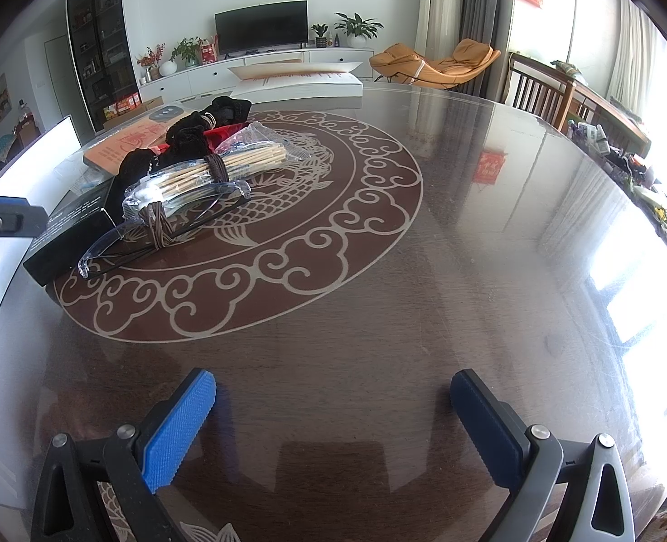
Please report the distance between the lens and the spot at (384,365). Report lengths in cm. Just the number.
11.7
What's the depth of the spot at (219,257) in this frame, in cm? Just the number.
15.8
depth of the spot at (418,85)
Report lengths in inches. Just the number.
62.5
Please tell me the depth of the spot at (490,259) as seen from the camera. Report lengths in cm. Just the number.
15.8
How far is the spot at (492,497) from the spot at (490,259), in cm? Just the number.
13.6
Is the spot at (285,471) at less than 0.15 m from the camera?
yes
